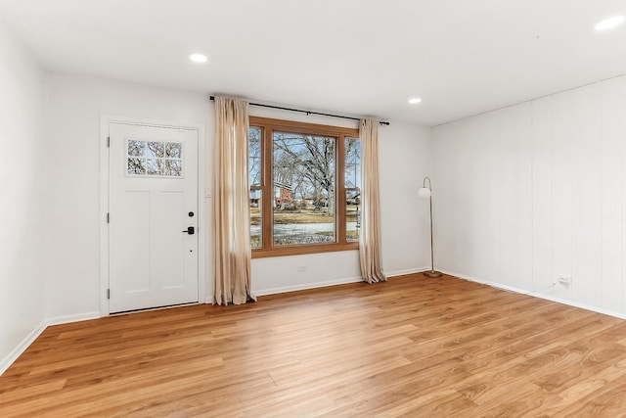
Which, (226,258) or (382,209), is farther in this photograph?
(382,209)

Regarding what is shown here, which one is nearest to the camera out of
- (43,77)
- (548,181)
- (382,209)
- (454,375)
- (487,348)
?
(454,375)

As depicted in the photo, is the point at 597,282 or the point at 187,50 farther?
the point at 597,282

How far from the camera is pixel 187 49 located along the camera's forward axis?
2793 mm

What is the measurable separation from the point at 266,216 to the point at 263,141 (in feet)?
3.44

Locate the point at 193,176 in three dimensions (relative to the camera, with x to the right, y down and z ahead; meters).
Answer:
(-1.47, -0.40, 3.84)

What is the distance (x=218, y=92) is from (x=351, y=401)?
11.6 feet

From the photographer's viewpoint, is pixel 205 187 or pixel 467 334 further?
pixel 205 187

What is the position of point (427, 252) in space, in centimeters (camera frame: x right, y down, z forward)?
(209, 78, 568)

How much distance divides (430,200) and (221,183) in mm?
3733

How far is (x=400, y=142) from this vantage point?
538cm

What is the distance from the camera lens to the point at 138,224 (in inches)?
141

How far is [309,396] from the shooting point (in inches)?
79.0

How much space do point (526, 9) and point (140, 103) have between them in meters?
3.76

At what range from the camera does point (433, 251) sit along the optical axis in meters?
5.69

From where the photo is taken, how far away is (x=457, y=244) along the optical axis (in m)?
5.27

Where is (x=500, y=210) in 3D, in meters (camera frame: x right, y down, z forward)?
(2.76, 0.03, 4.60)

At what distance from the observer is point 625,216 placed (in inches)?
132

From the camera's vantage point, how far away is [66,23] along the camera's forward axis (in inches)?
94.1

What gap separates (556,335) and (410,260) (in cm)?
266

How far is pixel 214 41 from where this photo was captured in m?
2.66

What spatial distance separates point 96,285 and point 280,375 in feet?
8.05

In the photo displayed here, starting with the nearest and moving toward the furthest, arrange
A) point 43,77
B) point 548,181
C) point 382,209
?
1. point 43,77
2. point 548,181
3. point 382,209
